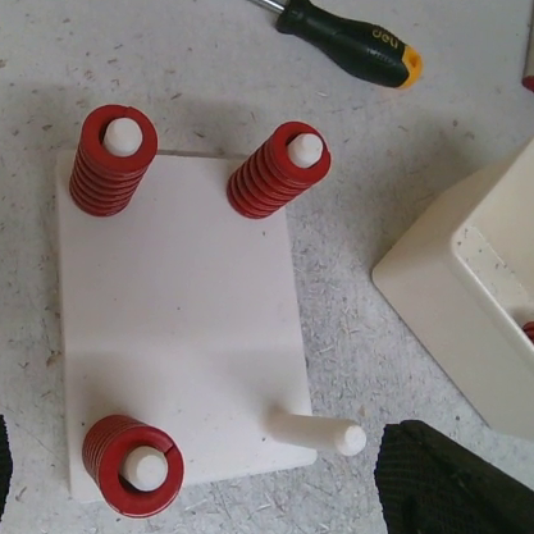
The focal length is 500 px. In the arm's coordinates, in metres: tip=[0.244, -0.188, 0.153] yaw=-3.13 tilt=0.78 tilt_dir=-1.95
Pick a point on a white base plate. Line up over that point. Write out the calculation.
White base plate: at (177, 320)
Spot straight below the gripper: (118, 432)
Gap right in the image: about 0.036 m
Gap up in the image: about 0.048 m
Image right, in the arm's axes = (cos(yaw), sin(yaw)) = (cos(-3.13), sin(-3.13)) = (-1.000, -0.012)
Image up, in the arm's axes = (-sin(yaw), cos(yaw)) = (0.012, -1.000)
Move = gap right * image right + gap up * image up = 0.036 * (-1.000, -0.012) + 0.048 * (0.012, -1.000) = (-0.035, -0.048) m
Goal = tip + move = (0.244, -0.188) + (-0.035, -0.048) = (0.209, -0.236) m
Distance to move = sqrt((-0.035)^2 + (-0.048)^2) = 0.059 m
Already lined up (within 0.02 m)? 0.059 >= 0.02, so no
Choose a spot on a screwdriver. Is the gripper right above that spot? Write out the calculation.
Screwdriver: at (342, 36)
Spot straight below the gripper: (118, 432)
Gap right in the image: about 0.138 m
Gap up in the image: about 0.227 m
Image right, in the arm's axes = (cos(yaw), sin(yaw)) = (cos(-3.13), sin(-3.13)) = (-1.000, -0.012)
Image up, in the arm's axes = (-sin(yaw), cos(yaw)) = (0.012, -1.000)
Move = gap right * image right + gap up * image up = 0.138 * (-1.000, -0.012) + 0.227 * (0.012, -1.000) = (-0.135, -0.229) m
Goal = tip + move = (0.244, -0.188) + (-0.135, -0.229) = (0.109, -0.417) m
Distance to move = sqrt((-0.135)^2 + (-0.229)^2) = 0.266 m
Lined up (within 0.02 m)? 0.266 >= 0.02, so no
